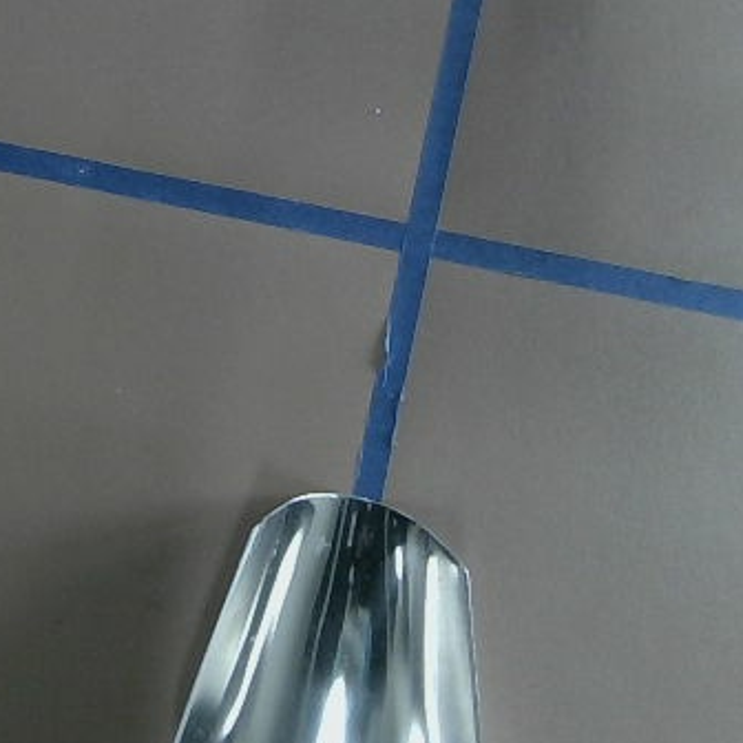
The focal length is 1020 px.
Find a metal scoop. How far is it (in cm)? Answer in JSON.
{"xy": [332, 708], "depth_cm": 31.4}
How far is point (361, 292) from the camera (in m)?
0.35
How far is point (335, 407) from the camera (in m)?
0.34
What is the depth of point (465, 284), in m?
0.35
